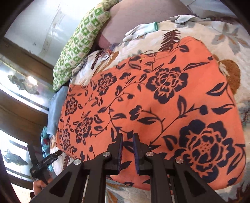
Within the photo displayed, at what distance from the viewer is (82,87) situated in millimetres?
346

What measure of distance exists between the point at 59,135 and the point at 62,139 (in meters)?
0.033

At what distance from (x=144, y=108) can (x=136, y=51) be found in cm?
22.9

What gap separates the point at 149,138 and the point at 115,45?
1.569ft

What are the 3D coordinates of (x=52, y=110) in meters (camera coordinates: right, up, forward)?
(-0.499, -0.001, 0.509)

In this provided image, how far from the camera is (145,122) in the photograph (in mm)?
139

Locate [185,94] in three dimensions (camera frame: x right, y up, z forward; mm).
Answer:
(80, 21, 112)

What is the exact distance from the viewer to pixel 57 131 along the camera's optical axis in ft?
0.992

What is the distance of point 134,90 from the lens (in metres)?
0.185

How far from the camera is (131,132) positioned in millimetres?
146

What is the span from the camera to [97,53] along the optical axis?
0.462 m

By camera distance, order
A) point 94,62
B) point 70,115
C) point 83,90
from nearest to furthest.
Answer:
point 70,115 < point 83,90 < point 94,62

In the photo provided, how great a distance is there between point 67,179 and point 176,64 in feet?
0.713

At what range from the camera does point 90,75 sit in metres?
0.425

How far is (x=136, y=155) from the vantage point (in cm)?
7.8

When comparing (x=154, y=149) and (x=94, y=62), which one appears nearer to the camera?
(x=154, y=149)

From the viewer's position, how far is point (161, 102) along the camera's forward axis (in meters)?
0.138

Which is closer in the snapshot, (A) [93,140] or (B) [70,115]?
(A) [93,140]

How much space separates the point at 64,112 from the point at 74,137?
150 millimetres

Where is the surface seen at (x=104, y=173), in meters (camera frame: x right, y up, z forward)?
(-0.016, -0.045, 0.056)

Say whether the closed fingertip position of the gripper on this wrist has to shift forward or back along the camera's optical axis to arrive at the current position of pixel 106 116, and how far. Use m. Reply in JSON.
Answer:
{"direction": "forward", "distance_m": 0.068}

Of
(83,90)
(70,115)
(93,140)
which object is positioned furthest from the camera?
(83,90)

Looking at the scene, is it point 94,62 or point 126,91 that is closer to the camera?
point 126,91

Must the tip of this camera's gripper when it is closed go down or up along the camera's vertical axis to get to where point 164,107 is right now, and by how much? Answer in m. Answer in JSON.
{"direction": "up", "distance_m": 0.040}

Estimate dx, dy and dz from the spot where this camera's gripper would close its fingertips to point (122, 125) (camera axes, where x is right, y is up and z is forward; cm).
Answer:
(-0.9, 1.0, 3.1)

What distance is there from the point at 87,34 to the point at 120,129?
48.2 centimetres

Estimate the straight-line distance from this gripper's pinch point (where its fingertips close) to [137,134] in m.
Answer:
0.021
